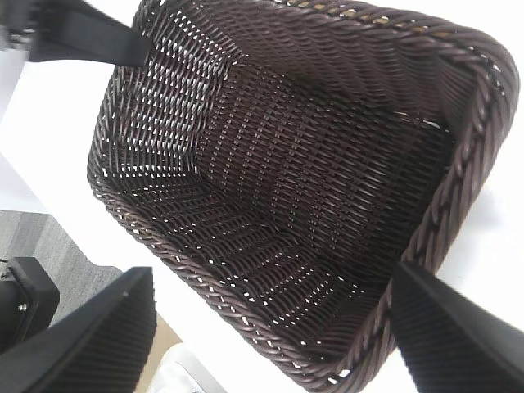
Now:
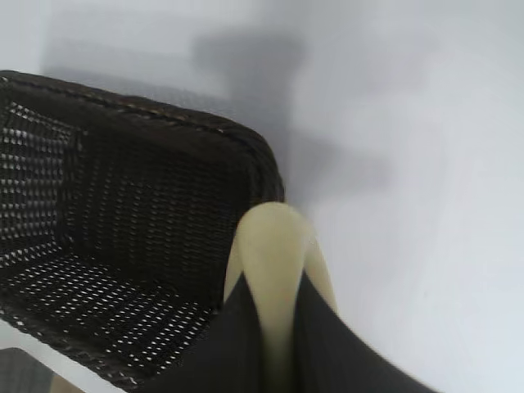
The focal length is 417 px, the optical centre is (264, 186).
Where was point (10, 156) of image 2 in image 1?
[162, 68]
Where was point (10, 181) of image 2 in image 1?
[155, 93]
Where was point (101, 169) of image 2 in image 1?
[242, 102]
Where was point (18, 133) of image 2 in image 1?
[175, 45]
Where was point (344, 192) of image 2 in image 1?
out of view
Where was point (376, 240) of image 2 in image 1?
out of view
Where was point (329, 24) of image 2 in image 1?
out of view
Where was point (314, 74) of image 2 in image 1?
out of view
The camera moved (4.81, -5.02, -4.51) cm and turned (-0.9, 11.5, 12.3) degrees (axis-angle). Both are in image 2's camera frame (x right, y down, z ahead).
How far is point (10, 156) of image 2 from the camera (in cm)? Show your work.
Match in image 1: (162, 68)
Lens distortion: small
Without the rotation = (162, 68) rotated by (0.9, -11.5, -12.3) degrees = (41, 87)
Parallax in y = 87 - 156 = -69 px
Pixels from centre = 87 - 186 = -99 px
Depth = (focal length * move down - pixels from centre * move ahead) / parallax = (417 * (-5.02) - (-99) * (-4.51)) / (-69) = (-2093.34 - 446.49) / (-69) = -2539.83 / (-69) = 36.8 cm
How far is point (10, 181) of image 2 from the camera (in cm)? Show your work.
Match in image 1: (155, 93)
Lens distortion: small
Without the rotation = (155, 93) rotated by (0.9, -11.5, -12.3) degrees = (39, 115)
Parallax in y = 115 - 181 = -66 px
Pixels from centre = 115 - 186 = -71 px
Depth = (focal length * move down - pixels from centre * move ahead) / parallax = (417 * (-5.02) - (-71) * (-4.51)) / (-66) = (-2093.34 - 320.21) / (-66) = -2413.55 / (-66) = 36.6 cm
